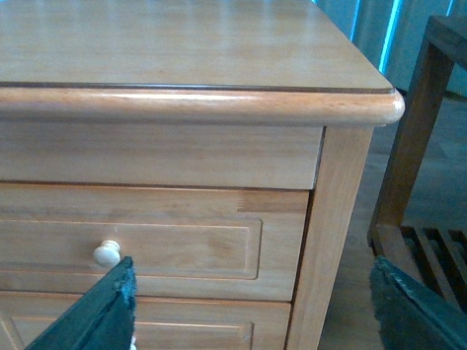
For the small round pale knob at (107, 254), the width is 1.0 inches.
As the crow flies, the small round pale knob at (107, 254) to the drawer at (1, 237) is 4.4 inches.
